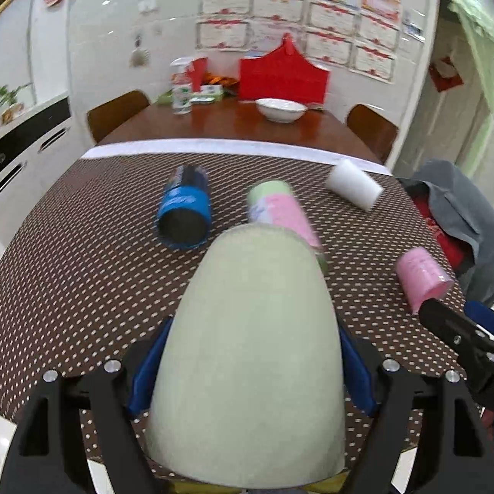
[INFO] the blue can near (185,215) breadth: 6.1 cm.
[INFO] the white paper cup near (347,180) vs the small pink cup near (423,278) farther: The white paper cup.
